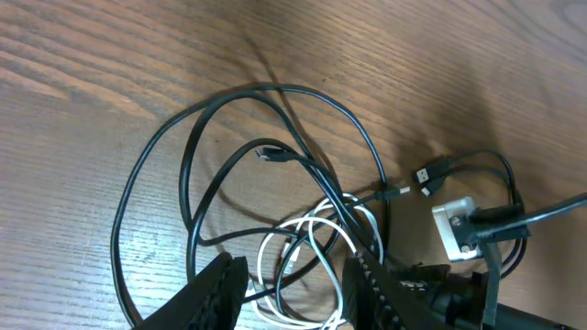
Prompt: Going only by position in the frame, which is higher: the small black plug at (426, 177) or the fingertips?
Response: the small black plug at (426, 177)

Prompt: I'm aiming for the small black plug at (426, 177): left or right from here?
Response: right

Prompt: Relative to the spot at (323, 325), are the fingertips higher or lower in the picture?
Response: higher

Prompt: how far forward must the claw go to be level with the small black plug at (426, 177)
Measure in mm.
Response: 200 millimetres

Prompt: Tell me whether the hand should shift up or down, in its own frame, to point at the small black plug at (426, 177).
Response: down

